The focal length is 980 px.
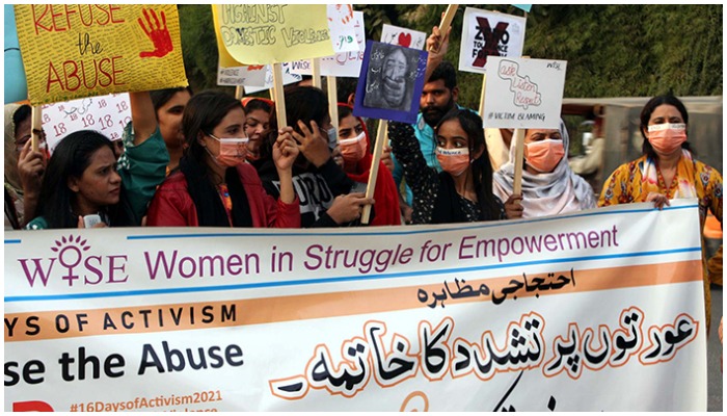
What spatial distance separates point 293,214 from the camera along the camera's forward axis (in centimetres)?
393

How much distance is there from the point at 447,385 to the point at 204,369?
2.76 feet

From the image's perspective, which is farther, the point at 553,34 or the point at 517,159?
the point at 553,34

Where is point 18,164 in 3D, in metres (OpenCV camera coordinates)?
(-1.41, -0.18, 4.00)

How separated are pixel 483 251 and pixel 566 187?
166 centimetres

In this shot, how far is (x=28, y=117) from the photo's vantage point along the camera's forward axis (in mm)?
4398

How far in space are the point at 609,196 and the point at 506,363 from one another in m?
1.60

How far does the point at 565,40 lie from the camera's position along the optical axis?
14297 mm

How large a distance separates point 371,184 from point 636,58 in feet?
36.3

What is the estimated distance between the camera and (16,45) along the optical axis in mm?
3459

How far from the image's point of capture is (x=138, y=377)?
3092mm

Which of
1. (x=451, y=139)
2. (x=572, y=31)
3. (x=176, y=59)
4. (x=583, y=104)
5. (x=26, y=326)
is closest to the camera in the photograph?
(x=26, y=326)

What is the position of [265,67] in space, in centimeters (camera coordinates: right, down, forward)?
(-58, -83, 575)

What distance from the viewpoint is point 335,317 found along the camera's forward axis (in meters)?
3.30

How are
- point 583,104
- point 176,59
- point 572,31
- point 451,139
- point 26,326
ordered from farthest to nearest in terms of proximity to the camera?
1. point 572,31
2. point 583,104
3. point 451,139
4. point 176,59
5. point 26,326

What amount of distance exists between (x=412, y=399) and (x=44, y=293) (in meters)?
1.26

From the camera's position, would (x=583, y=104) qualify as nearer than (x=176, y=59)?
No

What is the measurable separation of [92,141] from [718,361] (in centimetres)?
422

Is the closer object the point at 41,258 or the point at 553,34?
the point at 41,258

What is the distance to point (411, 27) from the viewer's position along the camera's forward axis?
15.1 meters

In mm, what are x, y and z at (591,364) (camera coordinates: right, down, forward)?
(825, 566, 3549)

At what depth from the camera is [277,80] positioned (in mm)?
3797

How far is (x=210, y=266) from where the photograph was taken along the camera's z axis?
10.5 feet
